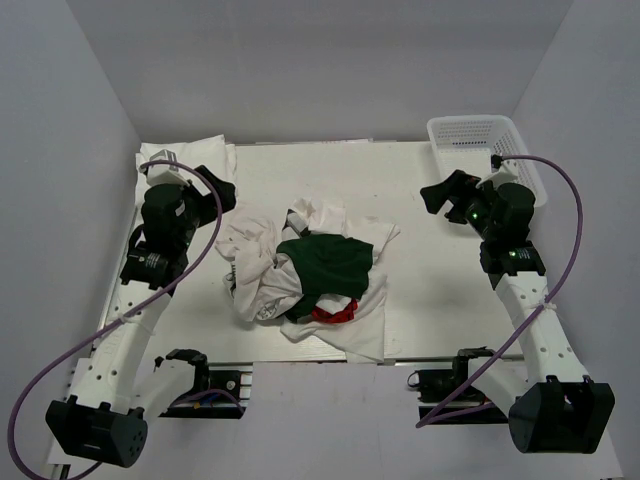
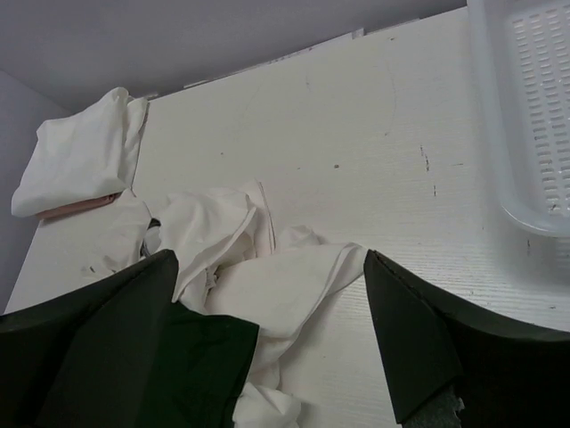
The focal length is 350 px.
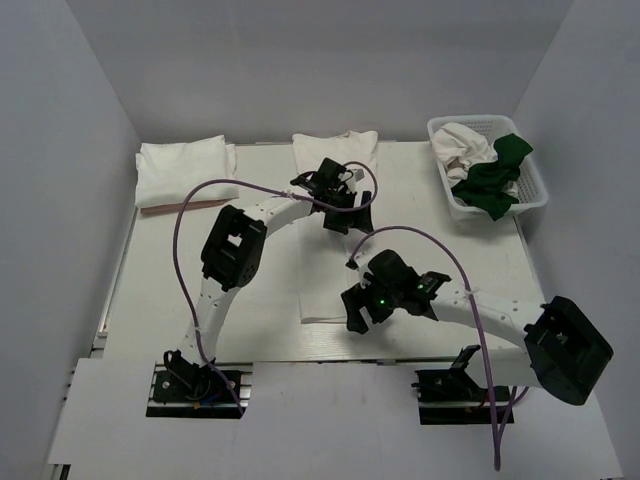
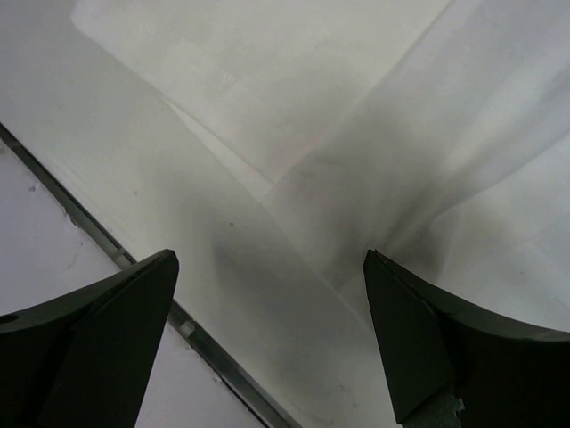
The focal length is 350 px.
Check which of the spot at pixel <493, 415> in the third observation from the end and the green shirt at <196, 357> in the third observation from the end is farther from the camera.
green shirt at <196, 357> in the third observation from the end
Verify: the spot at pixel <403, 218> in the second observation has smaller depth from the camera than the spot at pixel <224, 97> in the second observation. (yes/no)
yes
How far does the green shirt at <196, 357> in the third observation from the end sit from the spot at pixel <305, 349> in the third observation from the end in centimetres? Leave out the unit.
11.9
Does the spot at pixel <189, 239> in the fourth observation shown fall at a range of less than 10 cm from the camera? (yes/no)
no
